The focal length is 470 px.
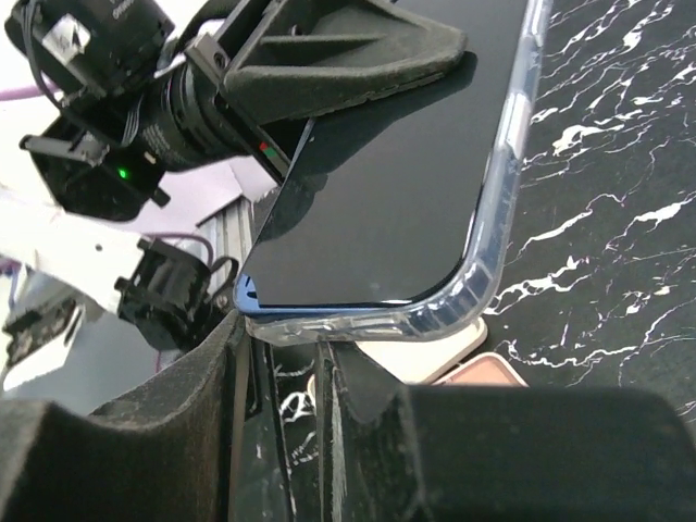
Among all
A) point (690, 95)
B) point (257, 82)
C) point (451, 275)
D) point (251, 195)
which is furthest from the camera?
point (251, 195)

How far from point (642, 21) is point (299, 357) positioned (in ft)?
1.60

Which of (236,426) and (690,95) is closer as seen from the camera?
(236,426)

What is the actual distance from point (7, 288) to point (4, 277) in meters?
0.12

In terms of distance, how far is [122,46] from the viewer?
8.39 inches

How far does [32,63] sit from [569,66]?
50.5 centimetres

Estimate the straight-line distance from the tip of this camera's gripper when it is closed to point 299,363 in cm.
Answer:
31.6

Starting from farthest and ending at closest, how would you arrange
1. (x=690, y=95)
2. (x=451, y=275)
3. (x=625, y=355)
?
(x=690, y=95)
(x=625, y=355)
(x=451, y=275)

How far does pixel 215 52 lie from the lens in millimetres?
170

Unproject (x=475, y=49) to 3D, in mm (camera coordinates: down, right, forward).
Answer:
(-58, 35, 134)

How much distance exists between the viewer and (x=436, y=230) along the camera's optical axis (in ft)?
0.33

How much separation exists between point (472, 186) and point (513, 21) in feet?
0.20

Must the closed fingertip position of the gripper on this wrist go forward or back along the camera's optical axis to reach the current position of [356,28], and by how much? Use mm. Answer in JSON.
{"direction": "forward", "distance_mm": 22}

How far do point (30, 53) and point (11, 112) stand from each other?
93mm

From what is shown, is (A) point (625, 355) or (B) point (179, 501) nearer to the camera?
(B) point (179, 501)

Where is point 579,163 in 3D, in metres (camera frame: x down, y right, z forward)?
(-0.085, 0.202, 0.431)

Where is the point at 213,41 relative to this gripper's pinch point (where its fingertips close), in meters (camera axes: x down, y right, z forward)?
(-0.100, -0.029, 0.023)

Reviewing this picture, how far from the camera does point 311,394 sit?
0.41m

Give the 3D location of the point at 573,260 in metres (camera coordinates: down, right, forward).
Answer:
(0.000, 0.171, 0.375)

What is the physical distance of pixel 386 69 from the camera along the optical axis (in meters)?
0.14

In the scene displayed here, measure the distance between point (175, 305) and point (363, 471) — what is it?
398 mm

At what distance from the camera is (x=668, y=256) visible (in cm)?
33.9

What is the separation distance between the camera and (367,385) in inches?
3.36

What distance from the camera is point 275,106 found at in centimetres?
16.4

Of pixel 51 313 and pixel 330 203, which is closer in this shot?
pixel 330 203

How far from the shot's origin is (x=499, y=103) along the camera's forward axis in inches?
4.48

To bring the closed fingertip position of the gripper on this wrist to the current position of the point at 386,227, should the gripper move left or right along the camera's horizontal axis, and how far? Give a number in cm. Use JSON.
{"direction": "right", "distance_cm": 2.9}
